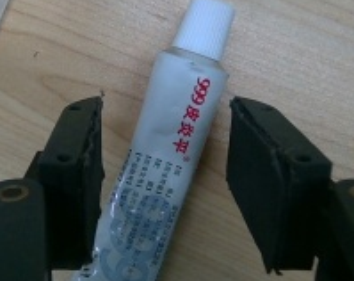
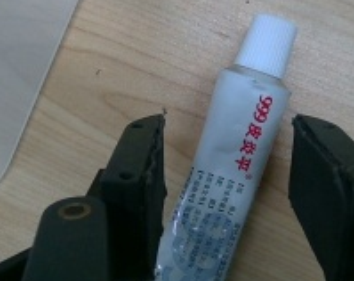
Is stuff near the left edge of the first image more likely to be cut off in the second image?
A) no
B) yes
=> A)
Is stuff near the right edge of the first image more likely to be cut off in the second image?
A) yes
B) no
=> A)
